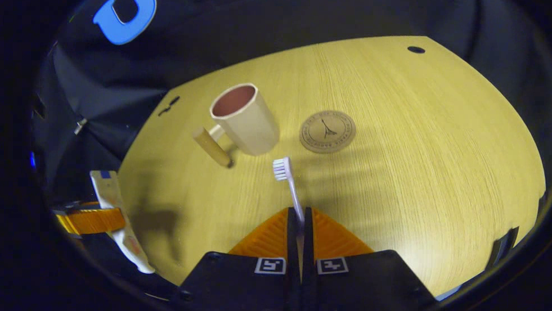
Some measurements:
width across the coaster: 8.9 centimeters
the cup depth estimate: 21.2 centimeters
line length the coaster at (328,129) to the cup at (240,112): 14.0 centimeters
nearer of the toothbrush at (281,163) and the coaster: The toothbrush
